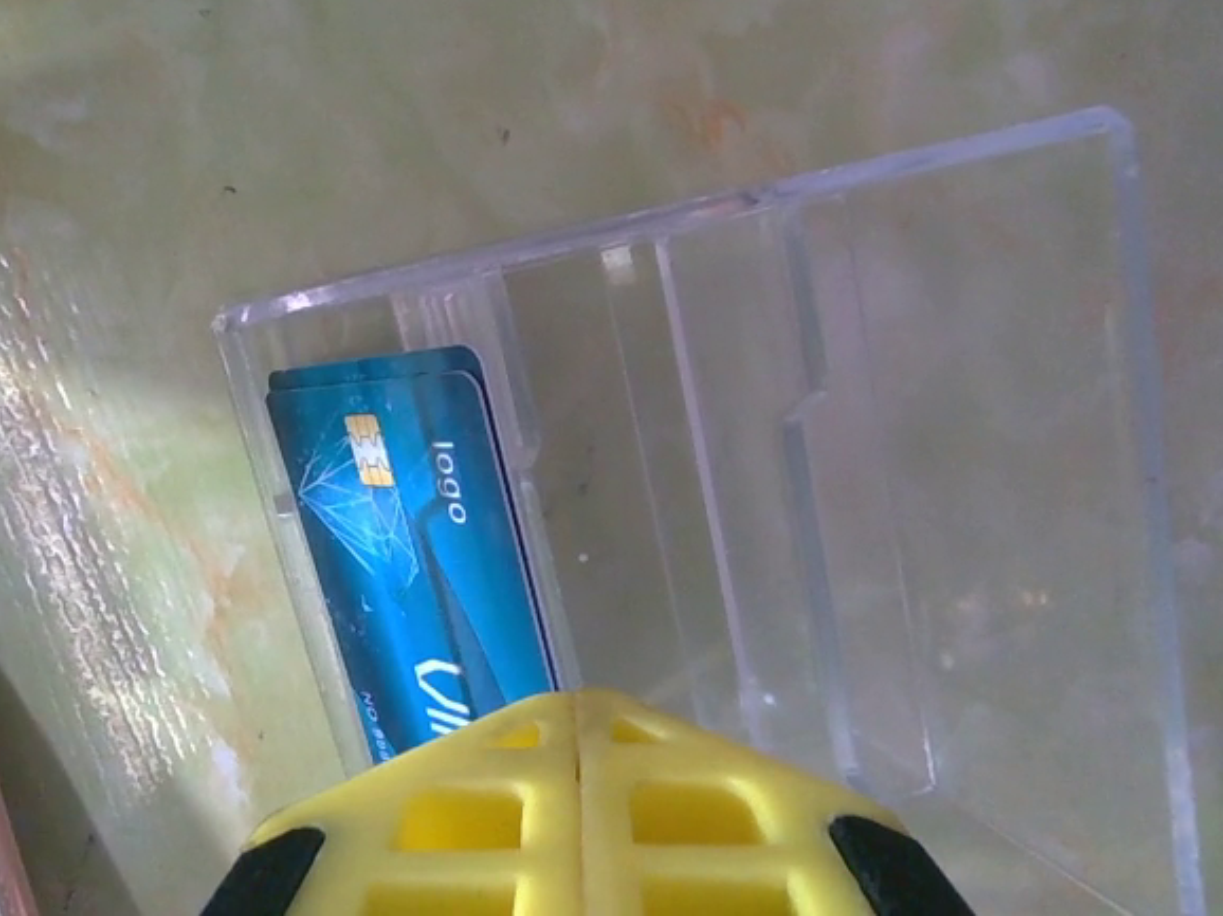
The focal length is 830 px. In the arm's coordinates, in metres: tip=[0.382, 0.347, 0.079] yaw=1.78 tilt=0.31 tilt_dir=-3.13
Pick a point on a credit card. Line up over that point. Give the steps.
Credit card: at (388, 441)
Where the gripper would land: (553, 566)
Gap right in the image ≈ -0.022 m
Gap up in the image ≈ 0.030 m
Image right, in the arm's axes = (cos(yaw), sin(yaw)) = (cos(1.78), sin(1.78)) = (-0.208, 0.978)
Image up, in the arm's axes = (-sin(yaw), cos(yaw)) = (-0.978, -0.208)
Move = gap right × image right + gap up × image up = -0.022 × (-0.208, 0.978) + 0.030 × (-0.978, -0.208) = (-0.025, -0.028) m
Goal = tip + move = (0.382, 0.347) + (-0.025, -0.028) = (0.357, 0.319) m
Distance to move = √((-0.025)² + (-0.028)²) = 0.038 m
Already lined up (within 0.02 m)? 0.038 ≥ 0.02, so no
